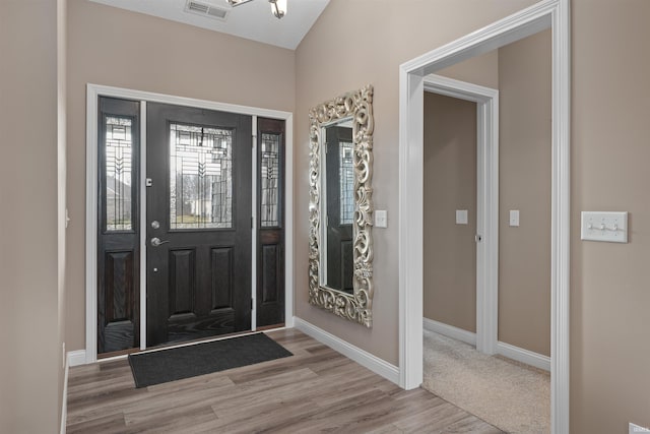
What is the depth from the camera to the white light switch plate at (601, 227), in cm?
164.4
